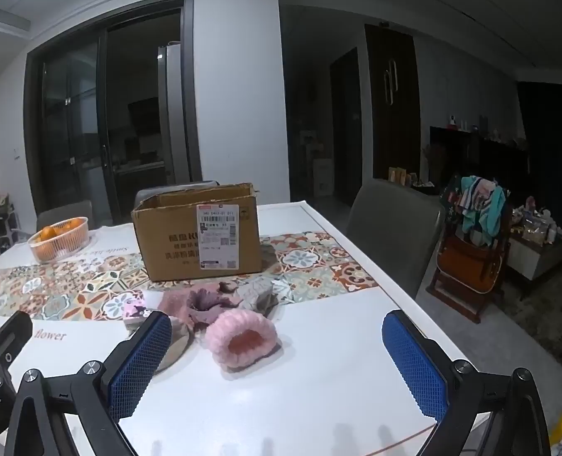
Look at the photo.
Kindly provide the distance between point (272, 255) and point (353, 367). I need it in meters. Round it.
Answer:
Looks like 0.33 meters.
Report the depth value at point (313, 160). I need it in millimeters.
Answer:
It's roughly 3721 millimeters from the lens.
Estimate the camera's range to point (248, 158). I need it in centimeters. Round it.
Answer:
Point (248, 158) sits about 165 centimeters away.
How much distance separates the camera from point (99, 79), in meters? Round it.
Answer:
Approximately 1.30 meters.
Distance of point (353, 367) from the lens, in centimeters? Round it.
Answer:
Around 26 centimeters.
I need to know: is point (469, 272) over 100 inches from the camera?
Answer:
No.
